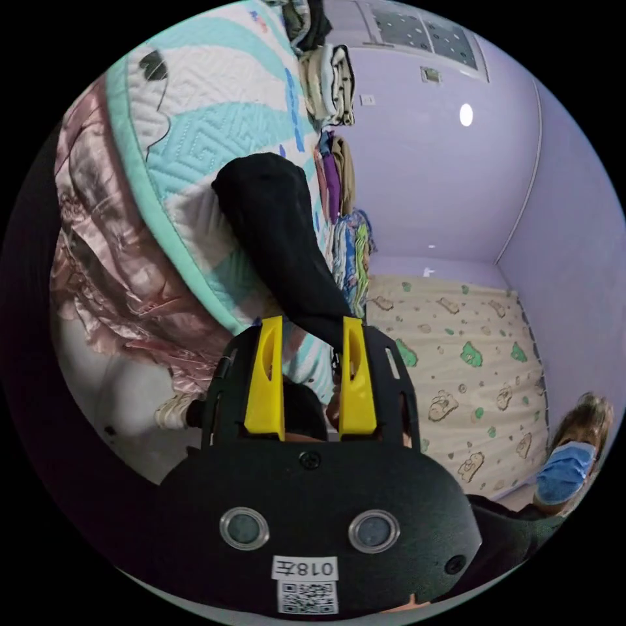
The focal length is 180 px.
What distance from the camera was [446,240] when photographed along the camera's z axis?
1847 mm

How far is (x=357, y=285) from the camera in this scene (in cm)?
135.0

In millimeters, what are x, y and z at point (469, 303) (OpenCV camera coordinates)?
(1666, -158, 1552)

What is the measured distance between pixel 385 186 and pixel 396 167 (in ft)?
0.787

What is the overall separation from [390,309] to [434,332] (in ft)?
1.555

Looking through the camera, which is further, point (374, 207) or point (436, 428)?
point (374, 207)

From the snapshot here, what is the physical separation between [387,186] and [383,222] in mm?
426

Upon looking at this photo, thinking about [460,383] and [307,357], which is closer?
[307,357]

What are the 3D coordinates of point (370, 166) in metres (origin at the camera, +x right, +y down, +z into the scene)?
(0.540, -1.464, 1.366)

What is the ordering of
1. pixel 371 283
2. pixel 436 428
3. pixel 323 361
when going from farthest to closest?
1. pixel 371 283
2. pixel 436 428
3. pixel 323 361

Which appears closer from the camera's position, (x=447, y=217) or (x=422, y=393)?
(x=422, y=393)

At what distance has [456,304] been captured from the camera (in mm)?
1577

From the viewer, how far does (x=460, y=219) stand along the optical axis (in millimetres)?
1557

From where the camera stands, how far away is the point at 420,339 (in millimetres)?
1470

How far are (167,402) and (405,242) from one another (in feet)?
8.565

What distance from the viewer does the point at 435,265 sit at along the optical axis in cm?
202.0

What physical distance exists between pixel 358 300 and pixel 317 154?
3.736 feet

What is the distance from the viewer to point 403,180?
1.408 metres

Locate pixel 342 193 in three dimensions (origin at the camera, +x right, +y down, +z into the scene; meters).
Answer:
(0.131, -0.585, 0.744)

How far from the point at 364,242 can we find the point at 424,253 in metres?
1.075

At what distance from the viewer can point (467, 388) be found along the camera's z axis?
1.168m

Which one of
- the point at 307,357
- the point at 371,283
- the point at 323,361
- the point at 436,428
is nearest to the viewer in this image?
the point at 307,357

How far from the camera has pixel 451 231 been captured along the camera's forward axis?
171.8cm
